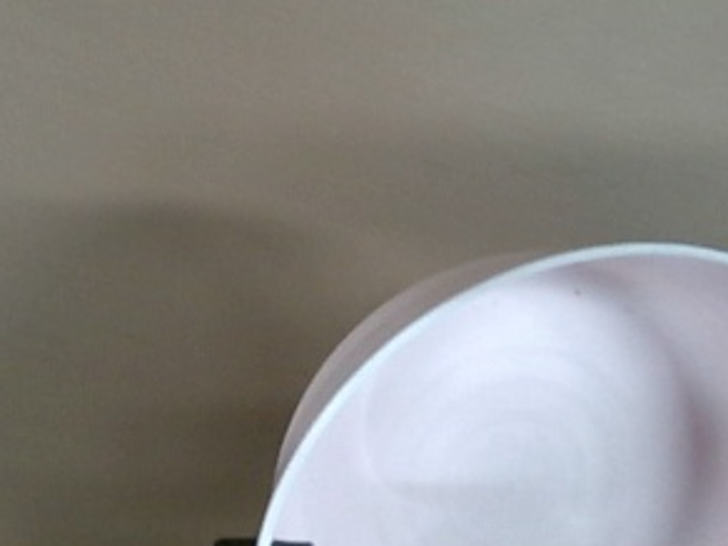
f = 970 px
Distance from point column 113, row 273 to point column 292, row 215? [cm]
approximately 5.2 centimetres
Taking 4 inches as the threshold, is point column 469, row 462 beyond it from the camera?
yes
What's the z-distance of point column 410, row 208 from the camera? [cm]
approximately 27.6 centimetres
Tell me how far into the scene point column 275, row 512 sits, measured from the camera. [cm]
approximately 15.1 centimetres
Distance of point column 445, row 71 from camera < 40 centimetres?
yes
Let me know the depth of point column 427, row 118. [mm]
approximately 272 millimetres
